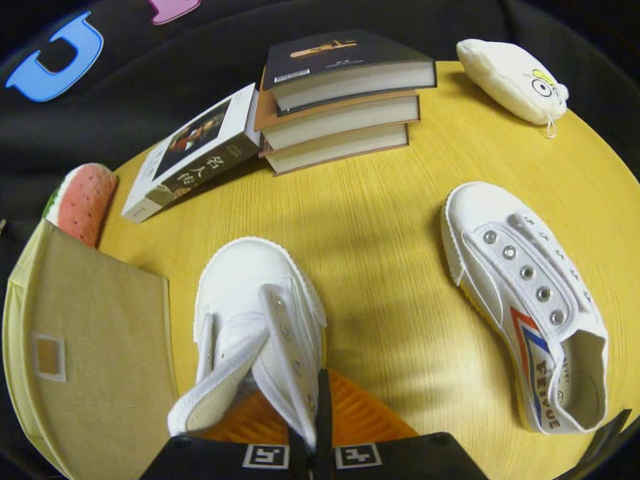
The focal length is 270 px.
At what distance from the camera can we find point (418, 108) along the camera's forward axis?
0.238m

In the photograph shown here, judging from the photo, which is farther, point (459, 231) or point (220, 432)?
point (459, 231)

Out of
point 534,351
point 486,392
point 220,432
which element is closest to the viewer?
point 220,432

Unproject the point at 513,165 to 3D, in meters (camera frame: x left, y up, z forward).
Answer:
(-0.221, 0.105, 0.241)

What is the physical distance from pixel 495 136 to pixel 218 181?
0.379m

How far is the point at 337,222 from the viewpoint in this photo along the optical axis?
26.7 centimetres

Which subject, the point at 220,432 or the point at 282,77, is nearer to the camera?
the point at 220,432

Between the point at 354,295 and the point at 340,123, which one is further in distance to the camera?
the point at 340,123

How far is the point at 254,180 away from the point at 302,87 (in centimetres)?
15.3

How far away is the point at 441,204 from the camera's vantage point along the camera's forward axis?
244mm

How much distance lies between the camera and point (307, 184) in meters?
0.303

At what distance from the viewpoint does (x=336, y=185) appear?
0.291 m

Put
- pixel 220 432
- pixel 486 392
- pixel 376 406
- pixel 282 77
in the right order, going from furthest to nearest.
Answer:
pixel 282 77 > pixel 486 392 > pixel 376 406 > pixel 220 432

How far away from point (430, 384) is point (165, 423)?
0.250 metres

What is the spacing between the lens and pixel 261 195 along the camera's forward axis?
315 millimetres

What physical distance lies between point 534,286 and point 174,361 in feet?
1.125

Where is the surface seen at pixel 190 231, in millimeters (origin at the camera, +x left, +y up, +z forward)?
(168, 16, 324)

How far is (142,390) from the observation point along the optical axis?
17.2cm

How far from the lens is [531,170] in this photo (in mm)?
232

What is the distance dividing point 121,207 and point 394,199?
0.502m

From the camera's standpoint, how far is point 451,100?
0.322 metres

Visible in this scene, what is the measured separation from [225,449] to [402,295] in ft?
0.622

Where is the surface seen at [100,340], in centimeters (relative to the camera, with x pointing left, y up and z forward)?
(18.8, -9.1, 15.7)
